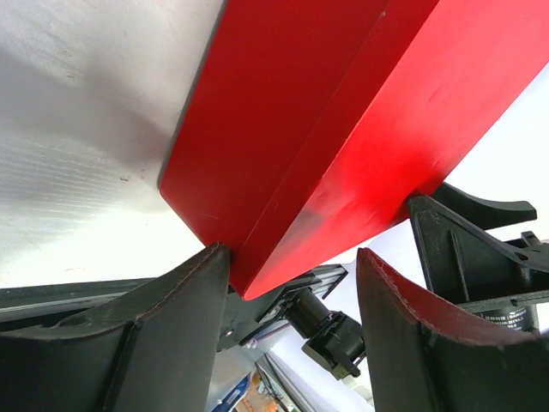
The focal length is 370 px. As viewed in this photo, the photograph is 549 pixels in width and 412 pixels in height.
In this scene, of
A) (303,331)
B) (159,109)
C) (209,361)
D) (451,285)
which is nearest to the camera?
(209,361)

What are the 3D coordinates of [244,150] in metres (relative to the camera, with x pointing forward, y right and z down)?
(0.135, -0.010, -0.020)

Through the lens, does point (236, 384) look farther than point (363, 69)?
Yes

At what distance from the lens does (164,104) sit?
0.145 metres

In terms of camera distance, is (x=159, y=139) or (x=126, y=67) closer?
(x=126, y=67)

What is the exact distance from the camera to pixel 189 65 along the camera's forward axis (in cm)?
14.0

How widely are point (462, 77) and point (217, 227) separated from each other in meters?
0.114

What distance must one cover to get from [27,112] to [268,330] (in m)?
0.614

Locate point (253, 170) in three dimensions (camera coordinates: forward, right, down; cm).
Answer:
(13.4, -0.7, -1.3)

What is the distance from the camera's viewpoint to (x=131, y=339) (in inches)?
2.69

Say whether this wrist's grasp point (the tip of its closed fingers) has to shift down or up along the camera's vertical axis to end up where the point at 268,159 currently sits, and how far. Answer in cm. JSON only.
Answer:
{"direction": "up", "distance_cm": 3.5}

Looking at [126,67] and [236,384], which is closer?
[126,67]

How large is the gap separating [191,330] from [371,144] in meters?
0.081

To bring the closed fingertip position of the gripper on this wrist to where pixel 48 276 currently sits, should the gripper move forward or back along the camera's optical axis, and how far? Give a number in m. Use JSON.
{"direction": "forward", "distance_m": 0.023}

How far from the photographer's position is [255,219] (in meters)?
0.136

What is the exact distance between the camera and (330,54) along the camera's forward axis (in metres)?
0.107

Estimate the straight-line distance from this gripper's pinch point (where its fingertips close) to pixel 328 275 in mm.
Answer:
643

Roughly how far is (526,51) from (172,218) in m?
0.203

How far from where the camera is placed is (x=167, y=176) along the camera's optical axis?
169 millimetres

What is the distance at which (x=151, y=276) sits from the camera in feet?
0.785

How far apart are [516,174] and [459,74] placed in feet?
2.566

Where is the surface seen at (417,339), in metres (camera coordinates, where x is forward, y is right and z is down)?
(0.064, 0.026, 0.024)

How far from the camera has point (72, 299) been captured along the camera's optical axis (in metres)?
0.199

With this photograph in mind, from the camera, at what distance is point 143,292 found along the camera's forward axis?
0.315 feet

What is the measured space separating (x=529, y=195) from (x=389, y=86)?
32.68 inches

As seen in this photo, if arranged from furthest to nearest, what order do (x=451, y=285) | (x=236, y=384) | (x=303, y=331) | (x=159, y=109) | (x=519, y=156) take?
(x=236, y=384) → (x=519, y=156) → (x=303, y=331) → (x=451, y=285) → (x=159, y=109)

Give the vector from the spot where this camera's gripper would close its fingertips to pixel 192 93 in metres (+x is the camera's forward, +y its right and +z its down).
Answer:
(0.003, -0.040, -0.064)
